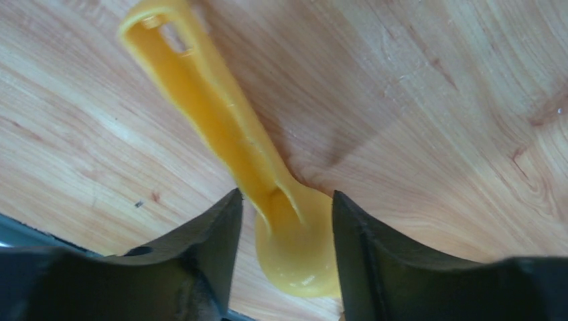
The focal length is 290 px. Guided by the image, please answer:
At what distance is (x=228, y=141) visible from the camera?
14.0 cm

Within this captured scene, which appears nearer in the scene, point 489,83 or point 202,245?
point 202,245

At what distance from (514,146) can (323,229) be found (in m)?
0.11

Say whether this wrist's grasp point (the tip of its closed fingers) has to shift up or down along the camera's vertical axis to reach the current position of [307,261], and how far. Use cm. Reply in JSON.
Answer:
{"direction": "down", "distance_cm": 3.6}

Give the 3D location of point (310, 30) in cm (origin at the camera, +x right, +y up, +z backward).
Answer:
(0.9, 5.4, -11.8)

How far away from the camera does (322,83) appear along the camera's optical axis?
132mm

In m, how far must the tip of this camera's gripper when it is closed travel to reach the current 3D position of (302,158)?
0.02

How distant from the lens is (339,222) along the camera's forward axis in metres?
0.12

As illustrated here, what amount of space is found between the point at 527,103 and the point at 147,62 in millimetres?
173

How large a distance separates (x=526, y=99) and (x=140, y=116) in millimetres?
186

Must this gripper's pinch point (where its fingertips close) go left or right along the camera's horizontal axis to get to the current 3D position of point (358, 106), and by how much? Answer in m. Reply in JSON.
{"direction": "right", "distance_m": 0.034}

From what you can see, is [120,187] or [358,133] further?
[120,187]

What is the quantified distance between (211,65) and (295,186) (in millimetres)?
75

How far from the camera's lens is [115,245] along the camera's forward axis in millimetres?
211

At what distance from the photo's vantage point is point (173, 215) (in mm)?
189

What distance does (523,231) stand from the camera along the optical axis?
193 millimetres

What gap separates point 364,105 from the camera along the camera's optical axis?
5.45 inches

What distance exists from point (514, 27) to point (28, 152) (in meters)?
0.24

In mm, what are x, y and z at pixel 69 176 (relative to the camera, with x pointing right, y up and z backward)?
(-130, -8, -170)

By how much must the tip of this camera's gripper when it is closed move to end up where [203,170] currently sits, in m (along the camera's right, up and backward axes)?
(-0.048, 0.013, -0.015)

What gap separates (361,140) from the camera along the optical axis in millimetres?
150

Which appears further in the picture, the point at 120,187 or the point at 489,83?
the point at 120,187

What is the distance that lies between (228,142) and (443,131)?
0.11 meters

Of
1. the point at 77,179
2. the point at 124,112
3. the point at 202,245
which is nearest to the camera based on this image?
the point at 202,245

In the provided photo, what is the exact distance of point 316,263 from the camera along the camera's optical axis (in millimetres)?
158

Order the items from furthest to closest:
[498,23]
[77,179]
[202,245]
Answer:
1. [77,179]
2. [498,23]
3. [202,245]

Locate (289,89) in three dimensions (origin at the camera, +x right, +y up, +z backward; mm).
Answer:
(0, 34, -134)
